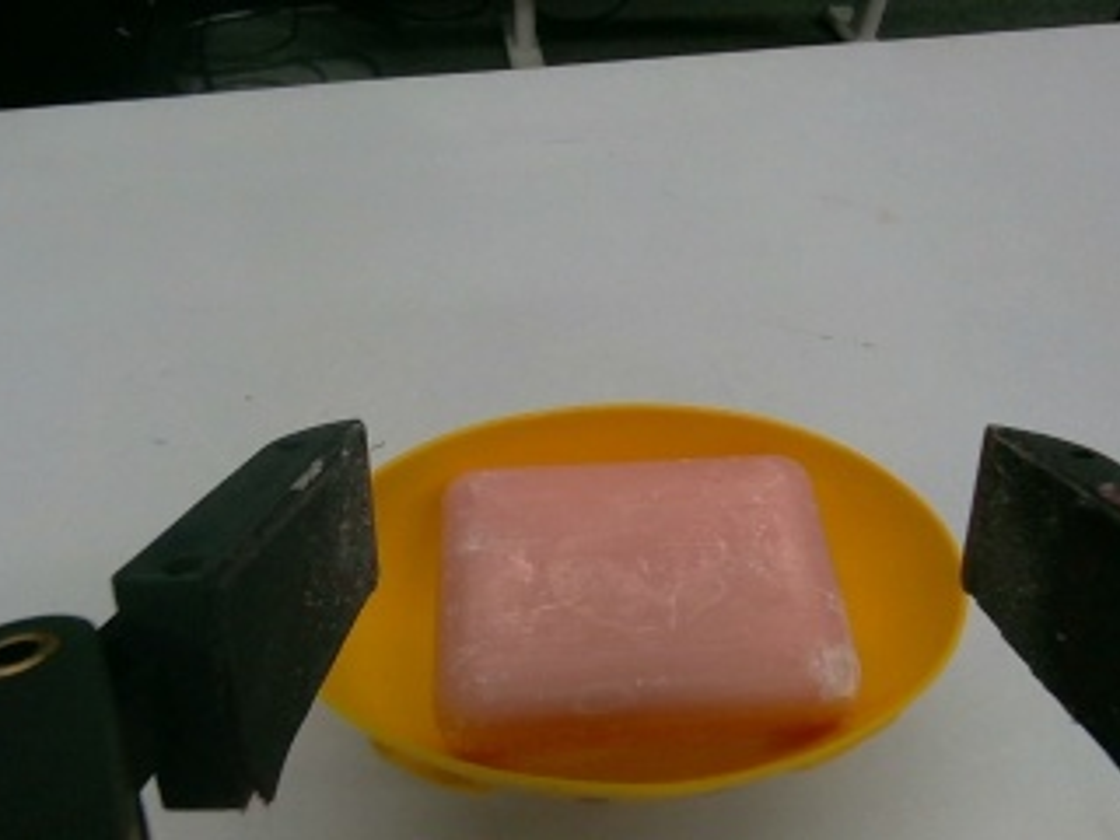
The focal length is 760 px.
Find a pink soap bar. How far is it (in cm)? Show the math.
Location: (649, 659)
Endpoints: (438, 630), (840, 610)
Apparent size = sqrt((840 - 438)**2 + (630 - 610)**2) = 402 px
Real size ~ 7.3 cm
Distance from the camera = focal length * real size / apparent size = 760 * 7.3 / 402 = 13.8 cm
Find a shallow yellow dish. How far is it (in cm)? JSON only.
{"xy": [897, 554], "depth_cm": 15.8}
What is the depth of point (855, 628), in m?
0.160
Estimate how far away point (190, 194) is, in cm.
28.3
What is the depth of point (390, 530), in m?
0.158
